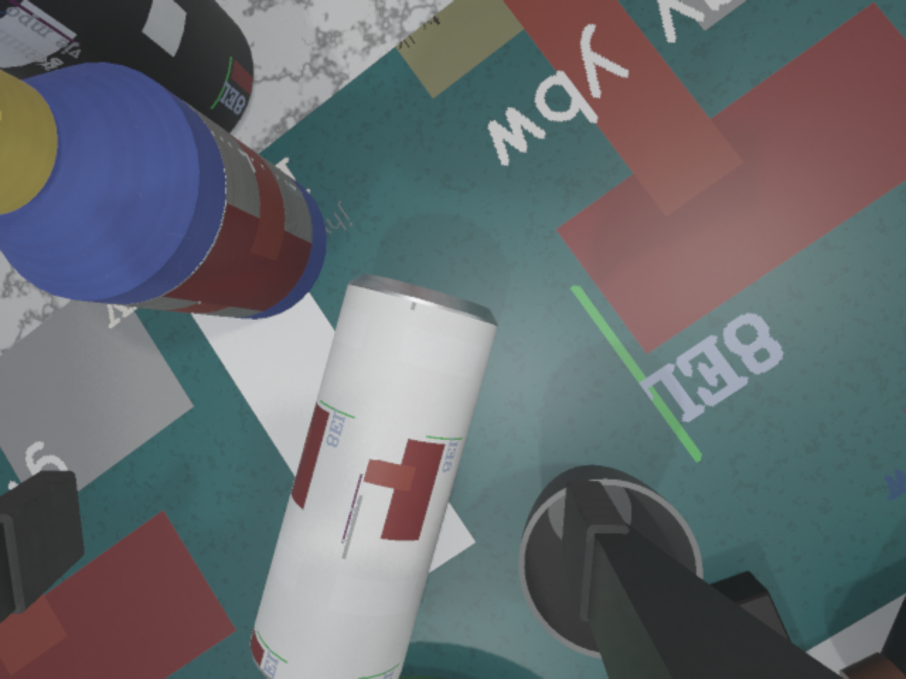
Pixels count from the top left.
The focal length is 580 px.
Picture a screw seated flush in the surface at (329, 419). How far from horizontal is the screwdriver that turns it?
Roughly 56°
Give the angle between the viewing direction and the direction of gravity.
Roughly 8°
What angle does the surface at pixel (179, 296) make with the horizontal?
Roughly 90°
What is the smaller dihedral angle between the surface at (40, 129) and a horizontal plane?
Roughly 90°
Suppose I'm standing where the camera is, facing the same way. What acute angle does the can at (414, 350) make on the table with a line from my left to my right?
Roughly 74°
